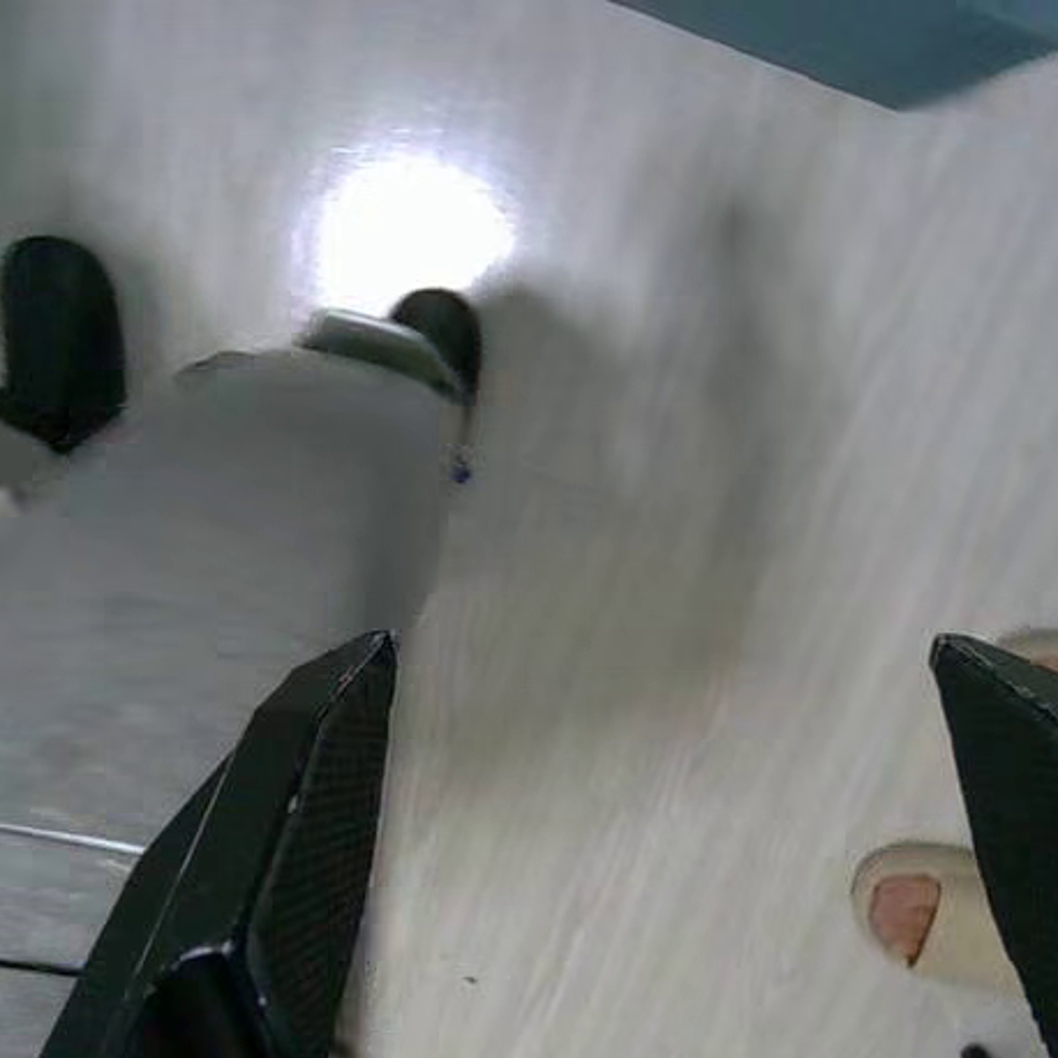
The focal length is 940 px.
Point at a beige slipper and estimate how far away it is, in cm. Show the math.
Position in the image: (948, 957)
Opposite edges: (899, 844), (949, 981)
Apparent size = sqrt((949 - 899)**2 + (981 - 844)**2) = 146 px
Actual size ~ 10.8 cm
Distance = focal length * actual size / apparent size = 940 * 10.8 / 146 = 69.5 cm
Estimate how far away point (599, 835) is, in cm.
69.4
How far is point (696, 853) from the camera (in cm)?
70.6
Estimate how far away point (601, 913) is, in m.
0.72
